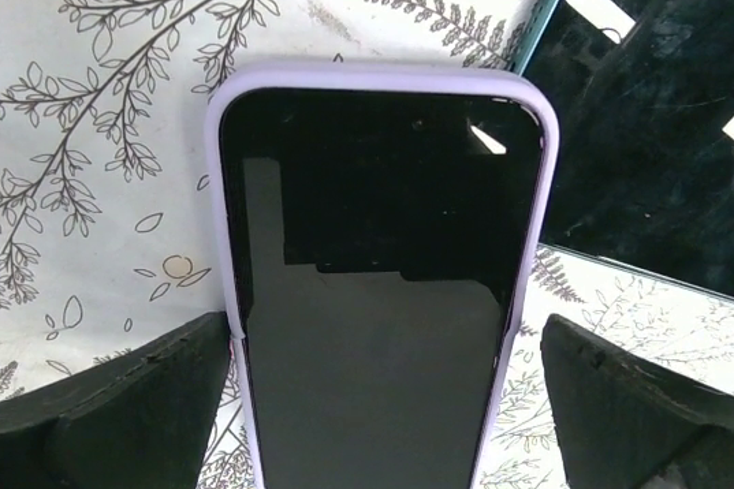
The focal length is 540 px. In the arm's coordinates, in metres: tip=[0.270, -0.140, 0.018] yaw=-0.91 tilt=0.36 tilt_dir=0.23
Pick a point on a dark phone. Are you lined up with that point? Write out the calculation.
Dark phone: pixel (686, 118)
Spot straight below the gripper: (381, 326)
Gap right in the image ~ 0.074 m
Gap up in the image ~ 0.058 m
Image right, in the arm's axes = (cos(yaw), sin(yaw)) = (cos(-0.91), sin(-0.91)) = (0.614, -0.790)
Image up, in the arm's axes = (-sin(yaw), cos(yaw)) = (0.790, 0.614)
Move = gap right * image right + gap up * image up = 0.074 * (0.614, -0.790) + 0.058 * (0.790, 0.614) = (0.091, -0.023) m
Target = tip + move = (0.270, -0.140) + (0.091, -0.023) = (0.361, -0.163) m
Distance to move = sqrt(0.091**2 + (-0.023)**2) = 0.094 m
Lined up (within 0.02 m)? 0.094 >= 0.02, so no
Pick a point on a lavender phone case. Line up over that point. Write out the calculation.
Lavender phone case: pixel (376, 78)
Spot straight below the gripper: (381, 326)
Gap right in the image ~ -0.003 m
Gap up in the image ~ 0.069 m
Image right, in the arm's axes = (cos(yaw), sin(yaw)) = (cos(-0.91), sin(-0.91)) = (0.614, -0.790)
Image up, in the arm's axes = (-sin(yaw), cos(yaw)) = (0.790, 0.614)
Move = gap right * image right + gap up * image up = -0.003 * (0.614, -0.790) + 0.069 * (0.790, 0.614) = (0.053, 0.045) m
Target = tip + move = (0.270, -0.140) + (0.053, 0.045) = (0.323, -0.095) m
Distance to move = sqrt(0.053**2 + 0.045**2) = 0.070 m
Already lined up (within 0.02 m)? 0.070 >= 0.02, so no
